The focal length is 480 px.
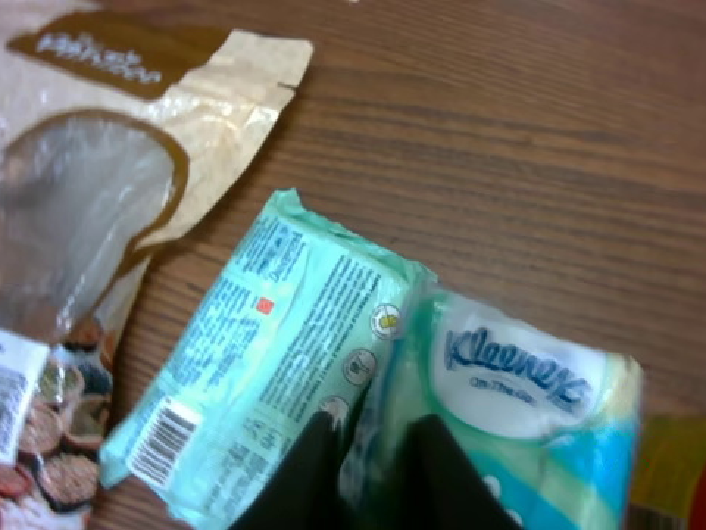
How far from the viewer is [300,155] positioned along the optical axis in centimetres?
22.9

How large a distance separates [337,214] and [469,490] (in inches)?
6.58

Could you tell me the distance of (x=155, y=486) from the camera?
169mm

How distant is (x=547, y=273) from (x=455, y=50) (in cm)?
12.7

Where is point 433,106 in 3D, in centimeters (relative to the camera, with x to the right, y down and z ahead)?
(4.1, -7.9, 23.7)

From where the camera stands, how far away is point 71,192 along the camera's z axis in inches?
7.47

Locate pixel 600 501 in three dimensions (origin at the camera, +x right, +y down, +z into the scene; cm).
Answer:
(4.4, 4.2, 8.1)

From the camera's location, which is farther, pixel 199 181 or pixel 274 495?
pixel 199 181

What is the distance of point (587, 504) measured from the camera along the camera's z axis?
0.081 metres

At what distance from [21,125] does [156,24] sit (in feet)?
0.298

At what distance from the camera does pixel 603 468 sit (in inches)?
3.25

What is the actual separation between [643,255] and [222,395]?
0.192 m

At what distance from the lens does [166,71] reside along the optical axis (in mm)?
212

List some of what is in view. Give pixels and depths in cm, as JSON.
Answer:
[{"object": "teal tissue pack", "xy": [271, 354], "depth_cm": 17.8}, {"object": "Kleenex pack", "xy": [528, 390], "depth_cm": 8.9}, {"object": "small barcode", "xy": [159, 433], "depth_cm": 16.9}]

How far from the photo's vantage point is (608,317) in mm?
203

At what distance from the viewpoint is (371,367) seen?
0.173 meters

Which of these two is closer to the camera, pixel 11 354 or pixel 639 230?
pixel 11 354

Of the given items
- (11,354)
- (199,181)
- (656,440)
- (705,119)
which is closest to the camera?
(656,440)
